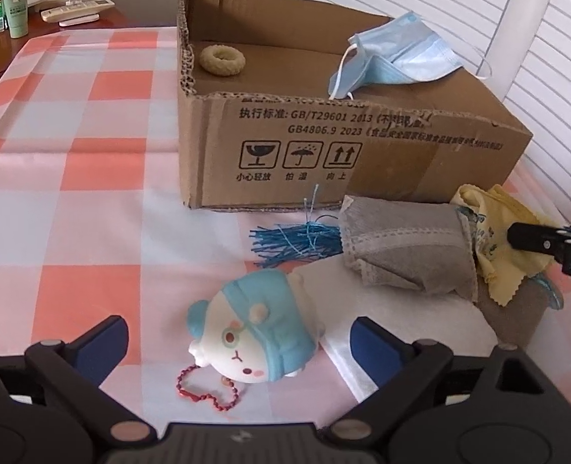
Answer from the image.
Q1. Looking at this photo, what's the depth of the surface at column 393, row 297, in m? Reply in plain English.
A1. The camera is 0.198 m from the surface at column 393, row 297.

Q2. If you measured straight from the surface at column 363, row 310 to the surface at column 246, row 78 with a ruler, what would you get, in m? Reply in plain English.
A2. The distance is about 0.226 m.

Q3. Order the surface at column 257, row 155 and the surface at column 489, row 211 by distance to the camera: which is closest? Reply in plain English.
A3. It's the surface at column 257, row 155.

